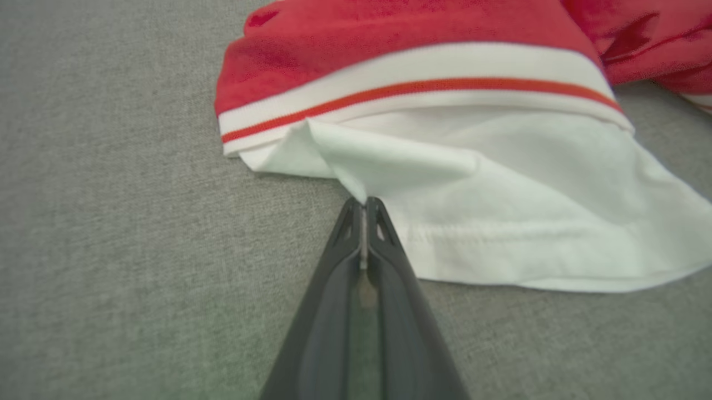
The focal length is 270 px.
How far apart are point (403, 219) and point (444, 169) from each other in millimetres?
22

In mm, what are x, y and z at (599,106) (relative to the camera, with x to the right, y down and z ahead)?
(80, -28, 85)

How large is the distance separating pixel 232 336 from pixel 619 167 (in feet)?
0.45

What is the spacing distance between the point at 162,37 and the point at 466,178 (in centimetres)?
15.6

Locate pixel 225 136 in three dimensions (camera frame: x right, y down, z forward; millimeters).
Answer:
(-49, -21, 102)

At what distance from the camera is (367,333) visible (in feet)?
0.27

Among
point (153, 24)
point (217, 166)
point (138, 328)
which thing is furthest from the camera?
point (153, 24)

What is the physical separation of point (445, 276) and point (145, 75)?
151 mm

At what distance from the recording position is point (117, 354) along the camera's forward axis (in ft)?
0.25

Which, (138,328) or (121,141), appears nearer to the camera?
(138,328)

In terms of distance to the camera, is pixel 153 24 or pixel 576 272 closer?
pixel 576 272

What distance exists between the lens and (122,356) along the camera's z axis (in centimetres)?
7.6

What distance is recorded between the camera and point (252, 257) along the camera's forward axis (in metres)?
0.09

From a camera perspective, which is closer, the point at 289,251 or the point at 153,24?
the point at 289,251

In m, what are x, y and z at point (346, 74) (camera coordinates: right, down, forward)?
(-0.003, -0.042, 0.096)

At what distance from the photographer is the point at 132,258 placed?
8.6cm

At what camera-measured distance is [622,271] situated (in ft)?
0.29

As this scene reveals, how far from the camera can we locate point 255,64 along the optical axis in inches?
4.04

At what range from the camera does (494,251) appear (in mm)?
88

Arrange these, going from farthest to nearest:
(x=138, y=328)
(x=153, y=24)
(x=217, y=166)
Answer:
(x=153, y=24)
(x=217, y=166)
(x=138, y=328)

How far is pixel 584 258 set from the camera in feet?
0.29

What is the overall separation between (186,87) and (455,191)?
0.389ft

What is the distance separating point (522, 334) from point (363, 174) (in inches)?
2.82
